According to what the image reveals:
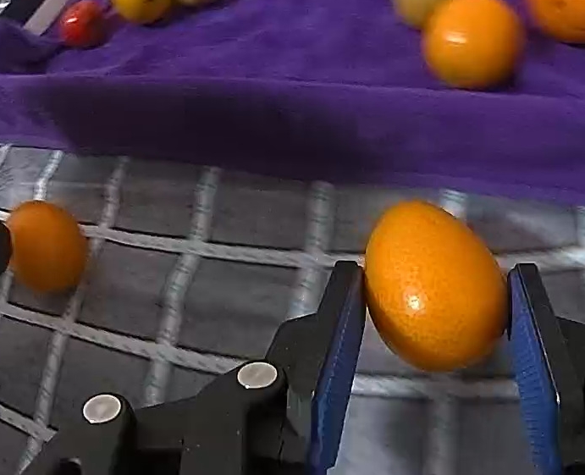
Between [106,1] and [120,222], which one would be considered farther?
[106,1]

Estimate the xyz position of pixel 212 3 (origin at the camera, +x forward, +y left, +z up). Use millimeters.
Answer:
(230, 42, 107)

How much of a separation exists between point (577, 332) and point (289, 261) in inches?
3.68

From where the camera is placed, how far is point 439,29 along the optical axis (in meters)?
0.156

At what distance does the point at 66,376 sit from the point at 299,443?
119mm

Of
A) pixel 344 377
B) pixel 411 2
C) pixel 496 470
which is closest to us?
pixel 344 377

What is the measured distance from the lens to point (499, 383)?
0.125m

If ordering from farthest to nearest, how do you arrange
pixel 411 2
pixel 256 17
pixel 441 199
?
pixel 256 17 → pixel 411 2 → pixel 441 199

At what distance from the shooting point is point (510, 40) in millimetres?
148

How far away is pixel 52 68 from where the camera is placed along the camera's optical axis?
244 mm

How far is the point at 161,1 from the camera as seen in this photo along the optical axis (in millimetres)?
221

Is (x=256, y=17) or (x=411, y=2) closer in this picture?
(x=411, y=2)

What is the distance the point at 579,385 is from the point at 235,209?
0.415 ft

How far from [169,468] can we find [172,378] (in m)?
0.077

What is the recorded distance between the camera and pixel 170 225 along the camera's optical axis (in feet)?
0.596

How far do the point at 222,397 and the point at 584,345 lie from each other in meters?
0.063

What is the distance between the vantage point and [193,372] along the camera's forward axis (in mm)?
154

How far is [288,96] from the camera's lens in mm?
147

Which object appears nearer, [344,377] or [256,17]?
[344,377]

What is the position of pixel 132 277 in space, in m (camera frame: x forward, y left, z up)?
(0.176, 0.056, -0.015)

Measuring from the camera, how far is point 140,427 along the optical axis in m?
0.083

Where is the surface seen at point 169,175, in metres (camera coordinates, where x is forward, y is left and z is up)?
(0.191, 0.046, 0.021)

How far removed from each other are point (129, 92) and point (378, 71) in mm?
90
